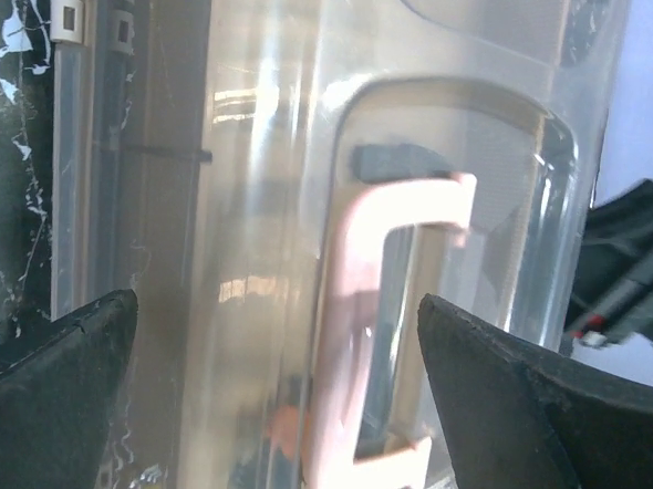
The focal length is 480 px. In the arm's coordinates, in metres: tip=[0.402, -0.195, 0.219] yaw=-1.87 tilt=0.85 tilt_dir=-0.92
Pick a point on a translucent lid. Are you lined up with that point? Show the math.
Translucent lid: pixel (331, 129)
Spot straight below the gripper: (274, 302)
Offset right in the image ≈ 0.019 m
Offset up in the image ≈ 0.053 m
Image right, in the arm's axes = (cos(yaw), sin(yaw)) = (cos(-1.87), sin(-1.87)) = (-0.295, -0.956)
Image up, in the arm's axes = (-sin(yaw), cos(yaw)) = (0.956, -0.295)
Move = offset right × image right + offset up × image up = 0.019 × (-0.295, -0.956) + 0.053 × (0.956, -0.295) = (0.045, -0.034) m
Goal = tip + move = (0.402, -0.195) + (0.045, -0.034) = (0.447, -0.229) m
Length of the move = √(0.045² + (-0.034)²) = 0.056 m
Lined up (within 0.02 m)? 0.056 ≥ 0.02, so no
